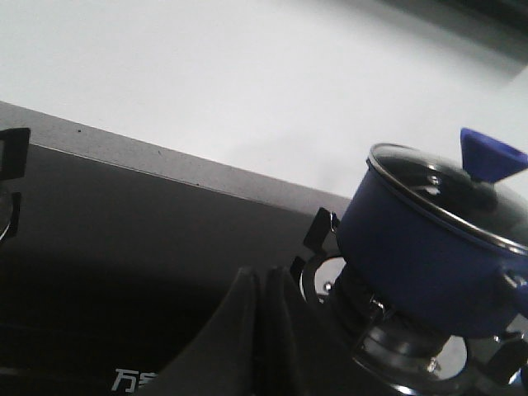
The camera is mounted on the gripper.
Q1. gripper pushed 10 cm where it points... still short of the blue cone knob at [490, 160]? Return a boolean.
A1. true

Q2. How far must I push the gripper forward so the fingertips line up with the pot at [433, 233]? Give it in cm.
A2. 14.8 cm

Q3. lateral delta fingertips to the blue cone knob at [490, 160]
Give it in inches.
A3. 6.6 in to the right

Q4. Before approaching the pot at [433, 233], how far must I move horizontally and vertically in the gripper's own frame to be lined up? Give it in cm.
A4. 11.7 cm to the right / 5.8 cm down

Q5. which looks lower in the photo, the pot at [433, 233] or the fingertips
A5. the fingertips

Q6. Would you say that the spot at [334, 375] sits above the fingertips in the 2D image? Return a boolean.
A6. false

